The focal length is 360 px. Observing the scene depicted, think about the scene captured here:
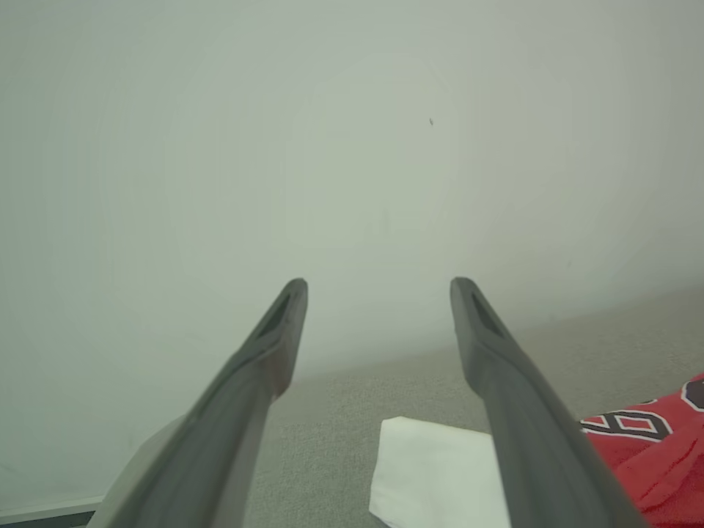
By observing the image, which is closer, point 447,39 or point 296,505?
point 296,505

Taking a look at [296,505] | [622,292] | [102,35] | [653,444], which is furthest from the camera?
[622,292]

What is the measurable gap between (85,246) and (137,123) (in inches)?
7.56

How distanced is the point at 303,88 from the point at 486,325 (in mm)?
452

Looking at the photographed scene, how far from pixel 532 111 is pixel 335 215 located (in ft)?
0.989

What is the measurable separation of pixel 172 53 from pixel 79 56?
0.378 ft

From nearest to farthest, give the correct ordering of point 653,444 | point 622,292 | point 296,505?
point 653,444
point 296,505
point 622,292

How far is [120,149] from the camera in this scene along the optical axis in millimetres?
480

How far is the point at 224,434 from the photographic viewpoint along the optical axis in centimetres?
6.4

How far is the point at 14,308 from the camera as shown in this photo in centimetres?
54.4

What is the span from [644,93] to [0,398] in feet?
3.618

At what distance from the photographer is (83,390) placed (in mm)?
590

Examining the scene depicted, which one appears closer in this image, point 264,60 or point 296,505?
point 296,505

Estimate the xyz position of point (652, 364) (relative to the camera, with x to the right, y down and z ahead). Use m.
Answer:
(0.281, 0.094, 0.305)

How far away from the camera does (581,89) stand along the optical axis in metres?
0.456

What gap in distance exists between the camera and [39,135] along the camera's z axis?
47.3cm

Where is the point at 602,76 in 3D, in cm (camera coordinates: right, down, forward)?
(33.1, -24.9, 45.0)

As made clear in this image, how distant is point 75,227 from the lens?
1.672ft

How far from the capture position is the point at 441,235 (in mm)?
518

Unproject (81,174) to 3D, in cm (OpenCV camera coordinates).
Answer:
(-36.1, -12.0, 48.9)

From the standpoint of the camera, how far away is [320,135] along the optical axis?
0.478 meters

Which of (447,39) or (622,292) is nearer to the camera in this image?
(447,39)

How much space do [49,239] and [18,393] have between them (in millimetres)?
293
